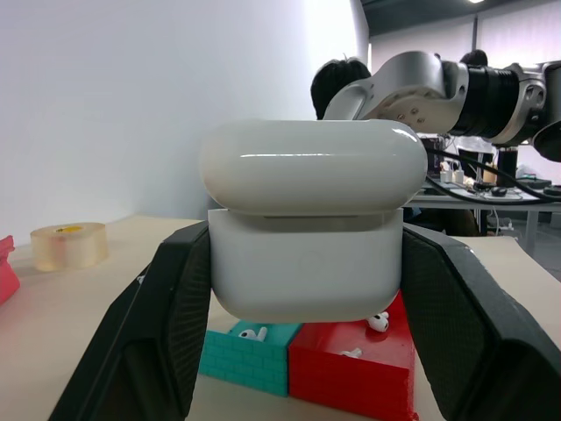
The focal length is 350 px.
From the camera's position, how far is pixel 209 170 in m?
0.079

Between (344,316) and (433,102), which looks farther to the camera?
(433,102)

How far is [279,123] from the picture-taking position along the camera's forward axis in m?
0.080

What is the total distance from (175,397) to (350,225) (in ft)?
0.174

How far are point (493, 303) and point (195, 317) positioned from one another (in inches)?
2.33

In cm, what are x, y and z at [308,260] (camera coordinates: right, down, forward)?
(0.8, 1.2, 8.5)

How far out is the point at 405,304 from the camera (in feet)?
0.298

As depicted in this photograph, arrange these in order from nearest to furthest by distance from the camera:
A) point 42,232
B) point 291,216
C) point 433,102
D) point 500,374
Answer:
point 500,374 < point 291,216 < point 433,102 < point 42,232

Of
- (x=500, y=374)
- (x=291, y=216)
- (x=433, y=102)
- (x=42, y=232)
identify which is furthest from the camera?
(x=42, y=232)

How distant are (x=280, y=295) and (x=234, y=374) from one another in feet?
0.637

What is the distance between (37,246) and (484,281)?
24.31 inches

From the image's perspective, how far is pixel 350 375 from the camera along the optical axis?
210mm

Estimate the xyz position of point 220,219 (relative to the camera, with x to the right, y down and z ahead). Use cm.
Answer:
(-1.4, 0.2, 8.8)

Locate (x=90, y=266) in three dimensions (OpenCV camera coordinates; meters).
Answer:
(-0.285, 0.085, 0.530)

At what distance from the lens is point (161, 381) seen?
0.062 m

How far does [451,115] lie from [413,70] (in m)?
0.051

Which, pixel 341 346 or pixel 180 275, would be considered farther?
pixel 341 346

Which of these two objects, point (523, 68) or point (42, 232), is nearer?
point (523, 68)

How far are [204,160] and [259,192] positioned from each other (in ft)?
0.050

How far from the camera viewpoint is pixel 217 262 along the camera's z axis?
0.294 ft

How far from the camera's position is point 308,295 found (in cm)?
8.5

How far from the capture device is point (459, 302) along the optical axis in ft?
0.209

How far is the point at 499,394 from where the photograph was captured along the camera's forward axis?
0.060 meters
